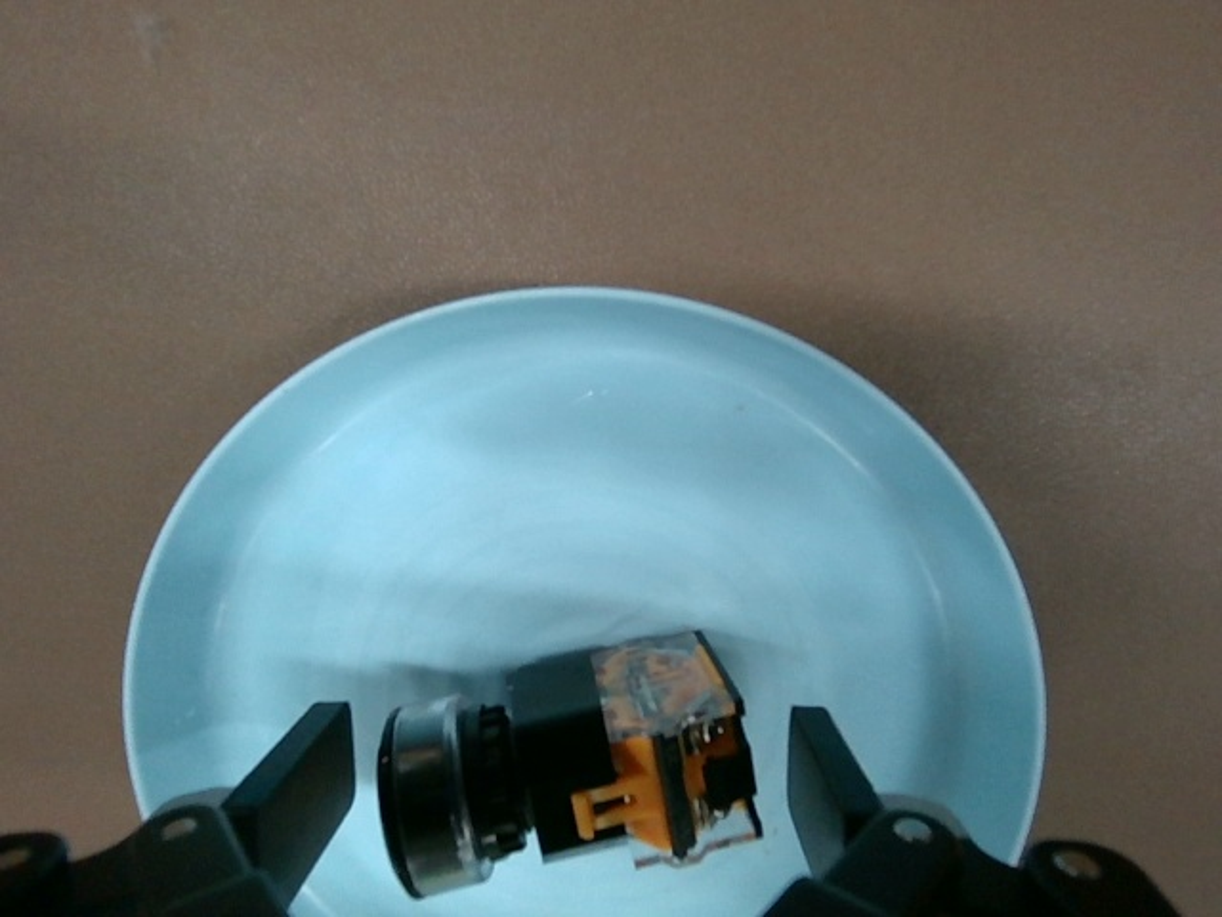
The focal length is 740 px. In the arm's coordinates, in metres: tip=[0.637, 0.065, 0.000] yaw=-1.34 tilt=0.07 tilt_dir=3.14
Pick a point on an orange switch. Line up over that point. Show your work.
Orange switch: at (611, 767)
Where the gripper would land: (570, 746)
Gap right in the picture ≈ 0.010 m
Gap up in the picture ≈ 0.014 m (measured in the arm's xy plane; from this camera angle, the point appears below the landing spot)
Picture right, in the arm's axes = (cos(yaw), sin(yaw)) = (cos(-1.34), sin(-1.34)) = (0.229, -0.973)
Picture up, in the arm's axes = (-sin(yaw), cos(yaw)) = (0.973, 0.229)
Move = gap right × picture right + gap up × picture up = 0.010 × (0.229, -0.973) + 0.014 × (0.973, 0.229) = (0.016, -0.007) m
Goal = tip + move = (0.637, 0.065) + (0.016, -0.007) = (0.653, 0.058) m
Length of the move = √(0.016² + (-0.007)²) = 0.017 m
Already lined up (within 0.02 m)? 0.017 < 0.02, so yes
